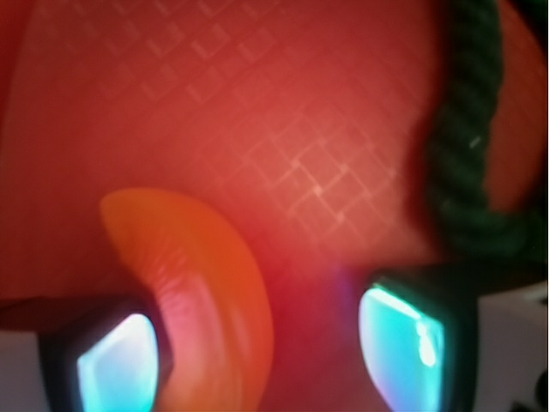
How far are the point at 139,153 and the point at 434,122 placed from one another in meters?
0.072

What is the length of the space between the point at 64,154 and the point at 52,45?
30 millimetres

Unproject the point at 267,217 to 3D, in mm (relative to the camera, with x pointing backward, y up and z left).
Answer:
(-67, -2, -2)

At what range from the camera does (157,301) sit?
0.061m

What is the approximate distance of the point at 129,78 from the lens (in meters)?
0.067

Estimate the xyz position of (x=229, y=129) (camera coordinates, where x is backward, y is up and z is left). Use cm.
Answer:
(-6.7, 1.9, 0.7)

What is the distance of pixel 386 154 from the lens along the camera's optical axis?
67mm

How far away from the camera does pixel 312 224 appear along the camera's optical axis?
0.067 metres

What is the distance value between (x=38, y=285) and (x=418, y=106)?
0.103m

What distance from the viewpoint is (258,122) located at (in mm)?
67

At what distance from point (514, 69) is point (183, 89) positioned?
8.7cm

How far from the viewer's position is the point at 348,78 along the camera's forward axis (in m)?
0.068

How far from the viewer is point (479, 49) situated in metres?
0.062

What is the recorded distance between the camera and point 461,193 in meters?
0.062

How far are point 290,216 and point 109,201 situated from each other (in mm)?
43

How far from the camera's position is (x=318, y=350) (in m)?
0.066

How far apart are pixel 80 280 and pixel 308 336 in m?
0.056

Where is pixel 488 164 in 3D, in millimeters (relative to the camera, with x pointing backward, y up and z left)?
(-67, 11, -57)
